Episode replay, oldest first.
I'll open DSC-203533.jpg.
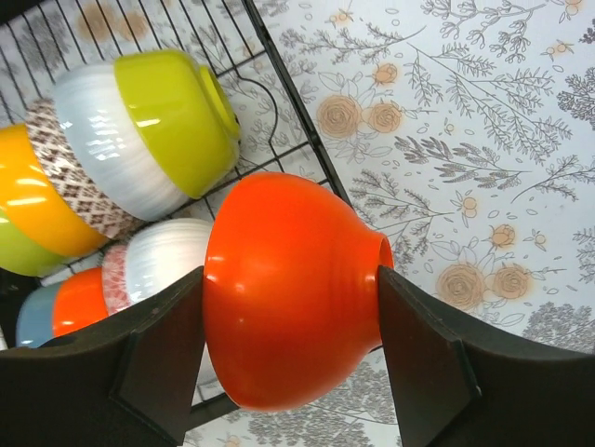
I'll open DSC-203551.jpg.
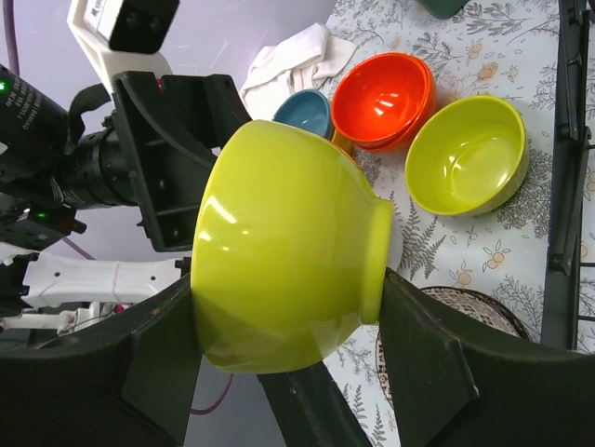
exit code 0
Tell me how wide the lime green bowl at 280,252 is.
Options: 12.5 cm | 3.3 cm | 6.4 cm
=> 6.4 cm
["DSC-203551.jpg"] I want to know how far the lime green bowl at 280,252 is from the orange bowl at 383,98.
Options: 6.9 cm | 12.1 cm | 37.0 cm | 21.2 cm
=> 37.0 cm
